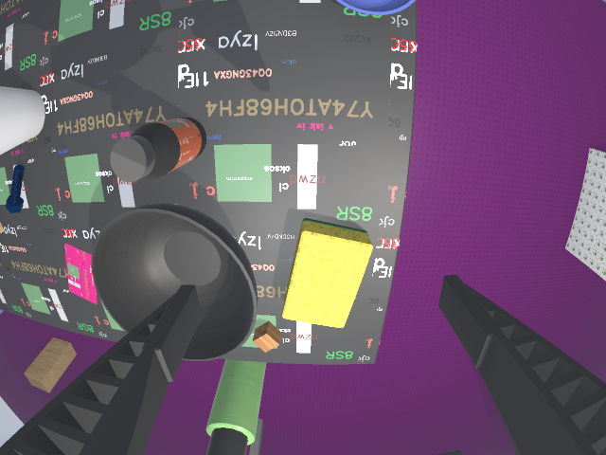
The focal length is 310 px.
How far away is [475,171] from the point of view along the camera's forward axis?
1142 millimetres

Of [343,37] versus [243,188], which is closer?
[343,37]

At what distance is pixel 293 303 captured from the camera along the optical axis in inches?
11.91

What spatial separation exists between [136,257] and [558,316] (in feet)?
7.486

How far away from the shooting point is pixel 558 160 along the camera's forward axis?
109.4cm

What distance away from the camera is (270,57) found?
243 millimetres

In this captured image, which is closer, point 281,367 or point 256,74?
point 256,74

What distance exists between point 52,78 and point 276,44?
0.267 meters

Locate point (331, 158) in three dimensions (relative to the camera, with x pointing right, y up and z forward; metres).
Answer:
(0.027, 0.064, 0.279)

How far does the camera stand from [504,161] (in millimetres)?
1118

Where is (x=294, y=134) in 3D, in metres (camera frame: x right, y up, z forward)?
(-0.007, 0.085, 0.271)

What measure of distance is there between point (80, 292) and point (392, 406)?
2.020 meters

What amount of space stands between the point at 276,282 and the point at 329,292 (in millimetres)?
66

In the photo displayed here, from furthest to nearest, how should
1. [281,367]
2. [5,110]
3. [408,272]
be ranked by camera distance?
[281,367] > [408,272] > [5,110]

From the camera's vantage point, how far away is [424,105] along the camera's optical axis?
3.447 ft

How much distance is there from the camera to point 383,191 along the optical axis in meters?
0.290

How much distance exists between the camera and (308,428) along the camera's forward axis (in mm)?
1884
